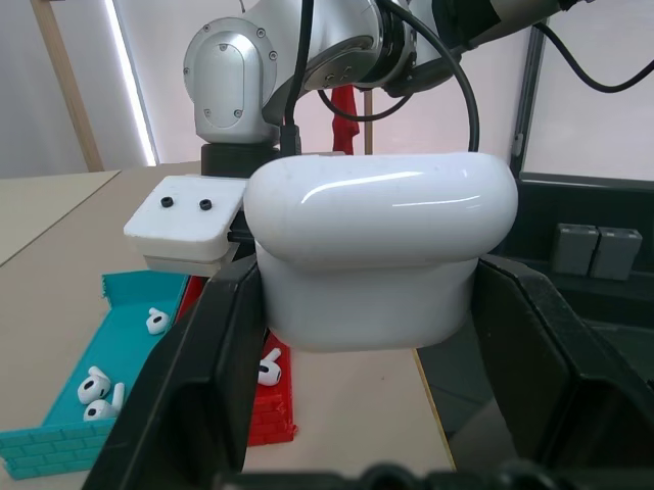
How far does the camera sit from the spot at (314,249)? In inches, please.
About 2.9 inches.

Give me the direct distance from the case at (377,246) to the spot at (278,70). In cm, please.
About 17.7 centimetres.

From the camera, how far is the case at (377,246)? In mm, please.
About 74 millimetres.

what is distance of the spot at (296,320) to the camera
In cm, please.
About 9.0 centimetres.

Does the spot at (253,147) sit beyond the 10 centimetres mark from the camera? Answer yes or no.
Yes.

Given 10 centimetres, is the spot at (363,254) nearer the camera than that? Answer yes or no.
Yes.

